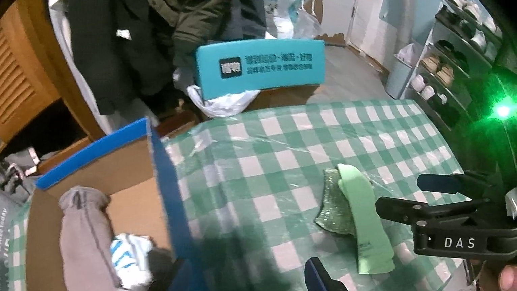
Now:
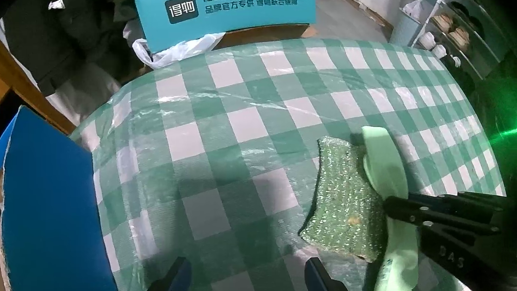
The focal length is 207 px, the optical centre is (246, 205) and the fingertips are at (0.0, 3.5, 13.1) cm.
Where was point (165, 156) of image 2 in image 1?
[240, 173]
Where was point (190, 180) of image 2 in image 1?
[256, 188]
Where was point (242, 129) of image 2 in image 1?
[284, 163]
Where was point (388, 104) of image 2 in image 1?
[373, 146]
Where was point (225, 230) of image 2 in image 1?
[278, 217]
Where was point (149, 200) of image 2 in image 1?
[233, 197]
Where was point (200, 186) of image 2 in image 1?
[262, 192]
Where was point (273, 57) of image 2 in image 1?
[300, 117]
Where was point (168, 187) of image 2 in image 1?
[244, 190]
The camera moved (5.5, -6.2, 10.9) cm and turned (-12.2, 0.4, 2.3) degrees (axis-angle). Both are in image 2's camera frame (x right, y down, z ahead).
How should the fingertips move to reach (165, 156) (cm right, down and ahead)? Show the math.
Match in image 1: (240, 173)
Lens distortion: too large to triangulate
Depth by eye ~ 16.4 cm
Right of the camera ~ -7.0 cm
Down from the camera ~ -4.2 cm
From the fingertips = (right, down, depth) - fingertips = (-7.0, -4.2, 16.4) - (0.0, 3.5, 13.1) = (-7.0, -7.7, 3.3) cm
Between the fingers? no
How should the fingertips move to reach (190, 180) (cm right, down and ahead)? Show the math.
Match in image 1: (256, 188)
Lens distortion: small
With the camera's turn undone = (256, 188) rotated by (12.2, -0.4, -2.3) degrees = (253, 142)
Parallax in x = 253 - 190 = 63 px
Pixels from centre = 253 - 246 = 7 px
Depth = (focal length * move right - pixels from centre * move ahead) / parallax = (207 * 5.5 - 7 * 10.9) / 63 = (1138.5 - 76.3) / 63 = 1062.2 / 63 = 16.9 cm
Right of the camera ~ -4.7 cm
Down from the camera ~ -2.1 cm
From the fingertips = (right, down, depth) - fingertips = (-4.7, -2.1, 16.9) - (0.0, 3.5, 13.1) = (-4.7, -5.6, 3.8) cm
Between the fingers? no
